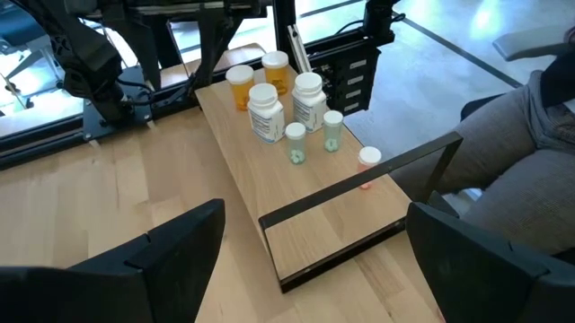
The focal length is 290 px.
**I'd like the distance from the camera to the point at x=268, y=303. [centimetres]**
Approximately 35.2 centimetres.

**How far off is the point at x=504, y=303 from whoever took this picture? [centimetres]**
Somewhere near 6.4 centimetres.

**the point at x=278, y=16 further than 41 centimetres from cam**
yes

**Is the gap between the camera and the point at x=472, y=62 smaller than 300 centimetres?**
yes

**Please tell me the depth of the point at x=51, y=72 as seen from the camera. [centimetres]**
The point at x=51, y=72 sits about 228.9 centimetres away.

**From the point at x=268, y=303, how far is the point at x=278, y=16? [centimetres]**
My estimate is 47.9 centimetres.

